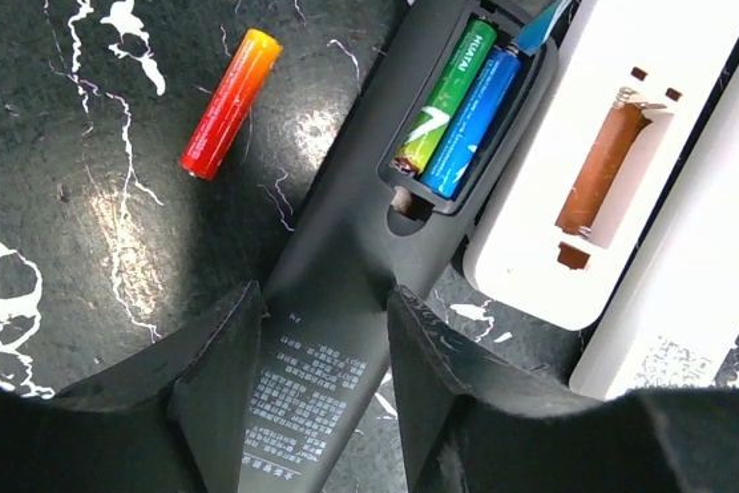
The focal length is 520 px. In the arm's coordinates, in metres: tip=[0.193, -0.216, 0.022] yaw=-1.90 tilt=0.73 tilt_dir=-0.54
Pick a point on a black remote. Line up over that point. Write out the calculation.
Black remote: at (340, 306)
Spot straight below the gripper: (322, 297)
Error right in the image ≈ 0.006 m
Error up in the image ≈ -0.002 m
Image right, in the arm's axes = (cos(yaw), sin(yaw)) = (cos(-1.90), sin(-1.90)) = (-0.323, -0.946)
Image up, in the arm's axes = (-sin(yaw), cos(yaw)) = (0.946, -0.323)
Move = error right × image right + error up × image up = 0.006 × (-0.323, -0.946) + (-0.002) × (0.946, -0.323) = (-0.004, -0.005) m
Goal = tip + move = (0.193, -0.216) + (-0.004, -0.005) = (0.189, -0.221) m
Length of the move = √((-0.004)² + (-0.005)²) = 0.006 m
Already lined up (within 0.02 m)? 0.006 < 0.02, so yes
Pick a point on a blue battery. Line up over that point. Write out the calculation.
Blue battery: at (471, 126)
Spot straight below the gripper: (322, 297)
Error right in the image ≈ 0.040 m
Error up in the image ≈ 0.049 m
Image right, in the arm's axes = (cos(yaw), sin(yaw)) = (cos(-1.90), sin(-1.90)) = (-0.323, -0.946)
Image up, in the arm's axes = (-sin(yaw), cos(yaw)) = (0.946, -0.323)
Move = error right × image right + error up × image up = 0.040 × (-0.323, -0.946) + 0.049 × (0.946, -0.323) = (0.033, -0.054) m
Goal = tip + move = (0.193, -0.216) + (0.033, -0.054) = (0.226, -0.270) m
Length of the move = √(0.033² + (-0.054)²) = 0.063 m
Already lined up (within 0.02 m)? 0.063 ≥ 0.02, so no
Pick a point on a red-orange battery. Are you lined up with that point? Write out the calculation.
Red-orange battery: at (230, 102)
Spot straight below the gripper: (322, 297)
Error right in the image ≈ -0.025 m
Error up in the image ≈ 0.055 m
Image right, in the arm's axes = (cos(yaw), sin(yaw)) = (cos(-1.90), sin(-1.90)) = (-0.323, -0.946)
Image up, in the arm's axes = (-sin(yaw), cos(yaw)) = (0.946, -0.323)
Move = error right × image right + error up × image up = -0.025 × (-0.323, -0.946) + 0.055 × (0.946, -0.323) = (0.060, 0.006) m
Goal = tip + move = (0.193, -0.216) + (0.060, 0.006) = (0.253, -0.210) m
Length of the move = √(0.060² + 0.006²) = 0.060 m
Lined up (within 0.02 m)? 0.060 ≥ 0.02, so no
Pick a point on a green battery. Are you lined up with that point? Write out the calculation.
Green battery: at (444, 100)
Spot straight below the gripper: (322, 297)
Error right in the image ≈ 0.033 m
Error up in the image ≈ 0.056 m
Image right, in the arm's axes = (cos(yaw), sin(yaw)) = (cos(-1.90), sin(-1.90)) = (-0.323, -0.946)
Image up, in the arm's axes = (-sin(yaw), cos(yaw)) = (0.946, -0.323)
Move = error right × image right + error up × image up = 0.033 × (-0.323, -0.946) + 0.056 × (0.946, -0.323) = (0.042, -0.049) m
Goal = tip + move = (0.193, -0.216) + (0.042, -0.049) = (0.235, -0.265) m
Length of the move = √(0.042² + (-0.049)²) = 0.065 m
Lined up (within 0.02 m)? 0.065 ≥ 0.02, so no
